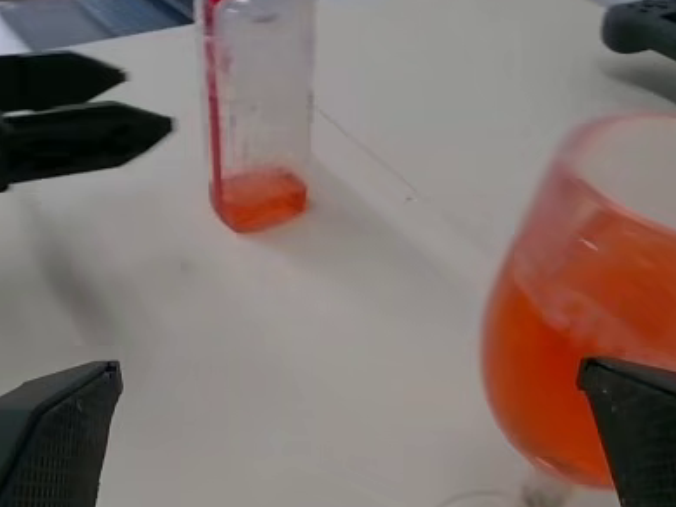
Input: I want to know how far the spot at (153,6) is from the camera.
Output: 104.0 cm
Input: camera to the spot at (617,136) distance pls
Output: 16.7 cm
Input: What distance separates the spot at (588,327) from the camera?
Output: 15.1 cm
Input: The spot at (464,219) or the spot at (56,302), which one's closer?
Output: the spot at (56,302)
